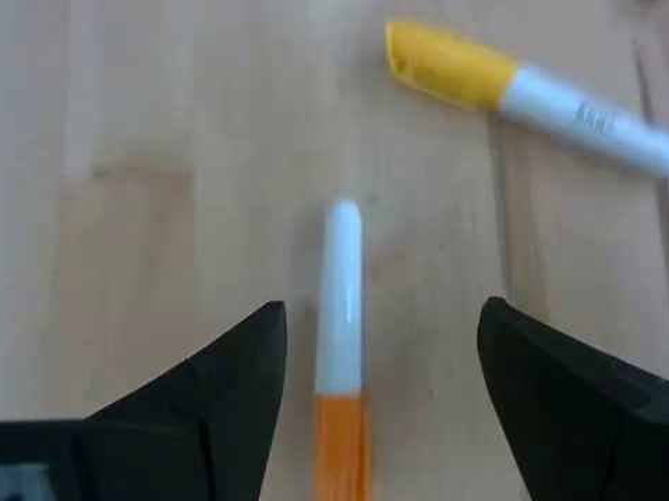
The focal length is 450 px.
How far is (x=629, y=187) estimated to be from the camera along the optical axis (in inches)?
4.80

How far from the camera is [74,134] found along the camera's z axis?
14.6 cm

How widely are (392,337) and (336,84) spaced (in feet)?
0.250

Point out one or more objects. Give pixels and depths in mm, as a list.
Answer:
- orange marker [340, 347]: 117 mm

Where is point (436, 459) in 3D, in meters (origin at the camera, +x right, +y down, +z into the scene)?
(0.027, 0.056, 0.120)

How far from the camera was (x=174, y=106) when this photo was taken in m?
0.142

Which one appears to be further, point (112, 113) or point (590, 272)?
point (112, 113)

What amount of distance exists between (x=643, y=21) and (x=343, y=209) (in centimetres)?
10.2

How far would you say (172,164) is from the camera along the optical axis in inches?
5.51

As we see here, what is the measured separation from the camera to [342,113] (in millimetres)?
135

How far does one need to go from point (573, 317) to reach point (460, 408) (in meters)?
0.039

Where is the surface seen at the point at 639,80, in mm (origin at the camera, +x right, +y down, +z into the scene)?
(86, -48, 125)

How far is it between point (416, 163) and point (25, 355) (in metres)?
0.130

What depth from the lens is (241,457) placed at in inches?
2.86

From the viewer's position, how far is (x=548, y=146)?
0.126m

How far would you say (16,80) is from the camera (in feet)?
0.496
